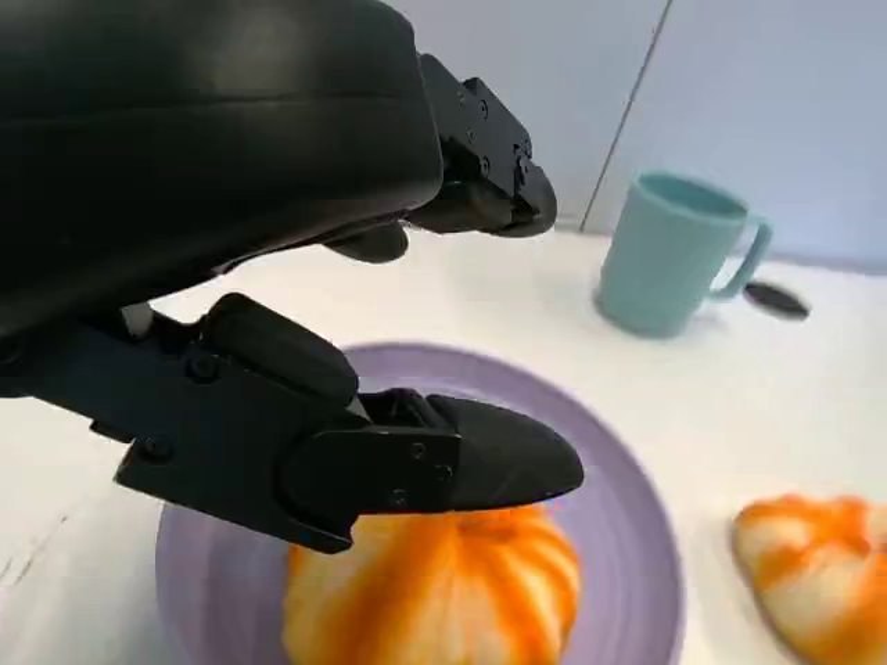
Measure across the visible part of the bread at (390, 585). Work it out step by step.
Actual span ≈ 9.8 cm
Edge pixels: (287, 585), (578, 585)
Span in the image = 578 - 287 = 291 px
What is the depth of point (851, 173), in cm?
48.9
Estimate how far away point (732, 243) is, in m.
0.34
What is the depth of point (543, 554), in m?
0.19
